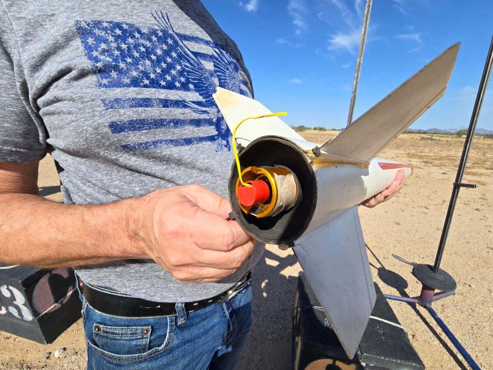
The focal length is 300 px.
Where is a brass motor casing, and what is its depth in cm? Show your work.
Position in the image: (272, 182)
Edges: (255, 215), (267, 167)
Span in the image = √((267 − 255)² + (215 − 167)²) = 49 px
True span ≈ 5.0 cm
Distance = focal length × true span / span in the image = 300 × 5.0 / 49 = 30.6 cm
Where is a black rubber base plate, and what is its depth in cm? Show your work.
Position in the image: (434, 278)
Edges: (412, 268), (456, 287)
Span in the image = √((456 − 412)² + (287 − 268)²) = 48 px
True span ≈ 15.1 cm
Distance = focal length × true span / span in the image = 300 × 15.1 / 48 = 94.4 cm
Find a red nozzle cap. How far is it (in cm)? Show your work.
Position in the image: (253, 193)
Edges: (238, 197), (269, 189)
Span in the image = √((269 − 238)² + (197 − 189)²) = 32 px
True span ≈ 3.0 cm
Distance = focal length × true span / span in the image = 300 × 3.0 / 32 = 28.1 cm
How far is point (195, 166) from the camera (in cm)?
42.3
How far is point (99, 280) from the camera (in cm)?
40.5
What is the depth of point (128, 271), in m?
0.406
